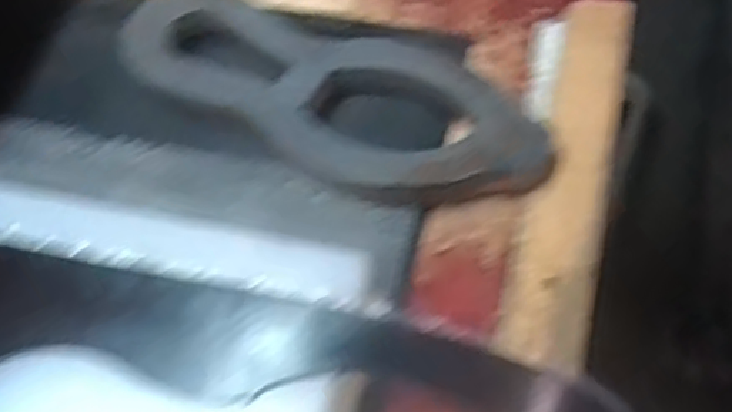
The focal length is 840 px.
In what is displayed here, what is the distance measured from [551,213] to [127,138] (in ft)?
0.78

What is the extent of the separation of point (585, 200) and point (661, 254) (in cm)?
86.7

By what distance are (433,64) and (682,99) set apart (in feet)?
4.19

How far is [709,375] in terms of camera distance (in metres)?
1.20

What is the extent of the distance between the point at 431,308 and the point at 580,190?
0.10 meters

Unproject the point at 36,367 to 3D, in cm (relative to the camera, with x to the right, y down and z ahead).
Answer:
(-13.6, 6.7, 34.8)

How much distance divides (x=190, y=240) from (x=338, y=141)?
0.09 meters

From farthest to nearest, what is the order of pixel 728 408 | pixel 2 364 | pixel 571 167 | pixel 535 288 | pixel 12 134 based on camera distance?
pixel 728 408 > pixel 12 134 > pixel 571 167 > pixel 535 288 > pixel 2 364

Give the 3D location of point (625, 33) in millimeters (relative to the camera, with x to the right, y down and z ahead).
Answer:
(147, -98, 469)

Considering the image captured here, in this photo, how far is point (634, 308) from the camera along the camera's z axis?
1230 mm

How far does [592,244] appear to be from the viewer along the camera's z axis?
1.295 feet

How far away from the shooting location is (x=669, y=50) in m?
1.66

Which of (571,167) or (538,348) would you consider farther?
(571,167)

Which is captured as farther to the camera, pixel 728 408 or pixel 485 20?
pixel 728 408

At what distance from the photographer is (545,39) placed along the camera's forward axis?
1.596 ft

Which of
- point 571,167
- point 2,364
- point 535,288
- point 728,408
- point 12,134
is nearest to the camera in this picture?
point 2,364

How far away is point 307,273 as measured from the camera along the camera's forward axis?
0.37 metres

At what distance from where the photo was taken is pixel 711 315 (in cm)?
118.2

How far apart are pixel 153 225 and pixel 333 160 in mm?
95

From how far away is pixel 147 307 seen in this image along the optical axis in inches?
14.45

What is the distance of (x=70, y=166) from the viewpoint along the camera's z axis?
461 millimetres

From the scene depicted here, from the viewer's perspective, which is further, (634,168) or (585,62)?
(634,168)

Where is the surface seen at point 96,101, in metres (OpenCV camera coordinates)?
(-0.158, -0.061, 0.492)
